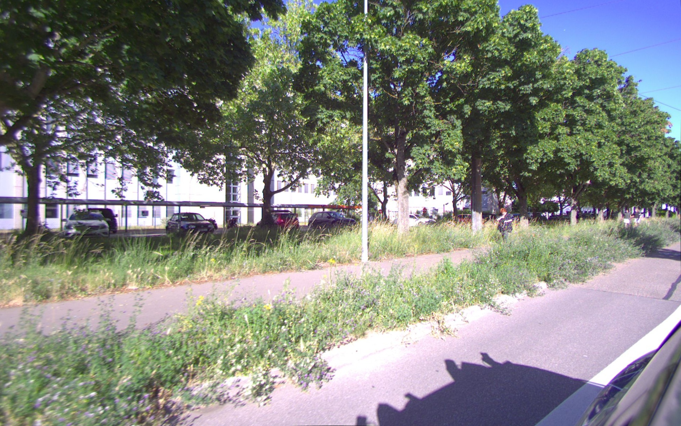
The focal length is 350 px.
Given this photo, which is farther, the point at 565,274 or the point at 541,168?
the point at 541,168

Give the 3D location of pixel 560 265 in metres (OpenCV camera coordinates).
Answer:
(4.71, 1.14, 7.38)

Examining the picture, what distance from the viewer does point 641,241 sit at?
498 inches

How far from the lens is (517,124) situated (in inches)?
486

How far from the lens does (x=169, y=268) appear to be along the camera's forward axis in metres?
7.14

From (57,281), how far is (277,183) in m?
57.1

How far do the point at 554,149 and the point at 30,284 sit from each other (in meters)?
23.4

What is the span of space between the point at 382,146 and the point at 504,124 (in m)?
4.99

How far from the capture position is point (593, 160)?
1666 cm

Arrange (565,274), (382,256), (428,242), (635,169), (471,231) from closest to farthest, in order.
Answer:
1. (565,274)
2. (382,256)
3. (428,242)
4. (471,231)
5. (635,169)

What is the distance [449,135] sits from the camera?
10.9m

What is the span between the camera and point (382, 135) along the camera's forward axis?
12761mm

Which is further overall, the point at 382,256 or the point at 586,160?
the point at 586,160

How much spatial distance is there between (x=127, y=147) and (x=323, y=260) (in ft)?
27.5

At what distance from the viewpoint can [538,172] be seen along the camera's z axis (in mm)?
18784

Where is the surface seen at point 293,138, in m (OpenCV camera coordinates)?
(-1.96, -3.16, 16.38)

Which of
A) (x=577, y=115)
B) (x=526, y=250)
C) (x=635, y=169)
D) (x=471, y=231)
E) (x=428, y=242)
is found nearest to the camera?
(x=526, y=250)

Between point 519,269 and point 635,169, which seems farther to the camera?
point 635,169

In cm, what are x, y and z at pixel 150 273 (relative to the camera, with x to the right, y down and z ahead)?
(-356, 119, 675)

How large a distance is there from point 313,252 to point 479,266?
3.90 metres

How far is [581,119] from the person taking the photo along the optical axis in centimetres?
1806

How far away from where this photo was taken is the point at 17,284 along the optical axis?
5.34 metres

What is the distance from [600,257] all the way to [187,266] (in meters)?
10.1
